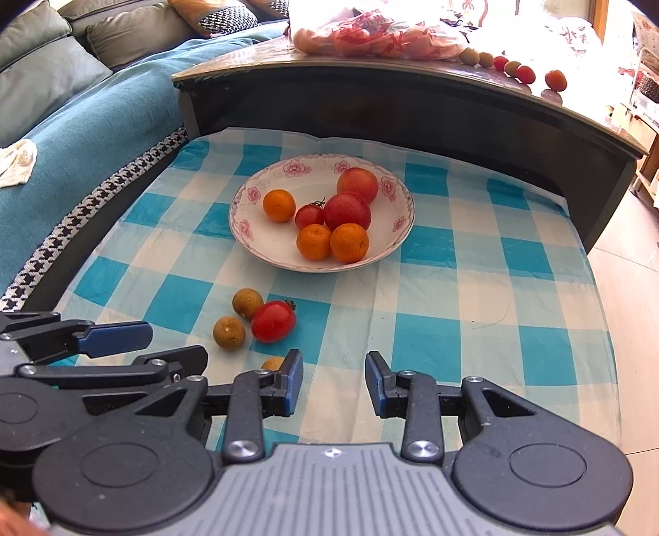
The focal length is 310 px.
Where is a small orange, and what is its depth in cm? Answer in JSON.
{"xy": [278, 201], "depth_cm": 29.7}
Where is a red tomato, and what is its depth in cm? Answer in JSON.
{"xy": [273, 320], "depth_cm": 22.8}
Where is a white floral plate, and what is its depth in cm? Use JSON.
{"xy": [309, 177], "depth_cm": 35.2}
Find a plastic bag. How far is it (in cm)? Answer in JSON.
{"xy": [394, 28], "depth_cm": 25.0}
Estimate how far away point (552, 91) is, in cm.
29.1
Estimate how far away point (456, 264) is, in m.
0.28
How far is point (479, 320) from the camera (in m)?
0.24
